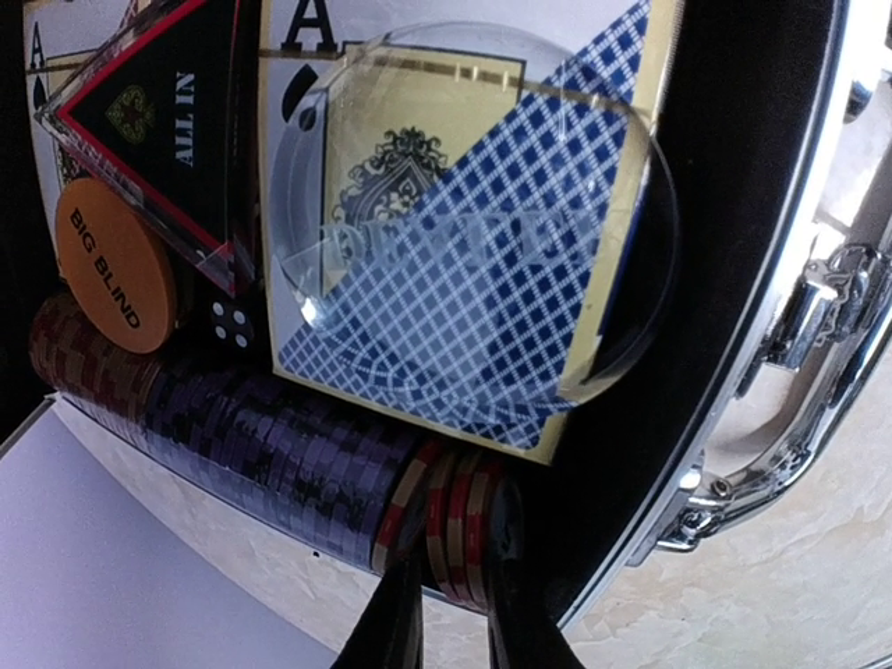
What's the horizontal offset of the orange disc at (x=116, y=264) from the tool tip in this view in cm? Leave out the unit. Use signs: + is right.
-8.1
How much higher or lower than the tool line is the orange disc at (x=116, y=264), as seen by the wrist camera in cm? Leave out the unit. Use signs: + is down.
-5.9
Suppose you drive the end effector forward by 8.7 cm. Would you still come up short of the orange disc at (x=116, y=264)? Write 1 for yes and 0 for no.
0
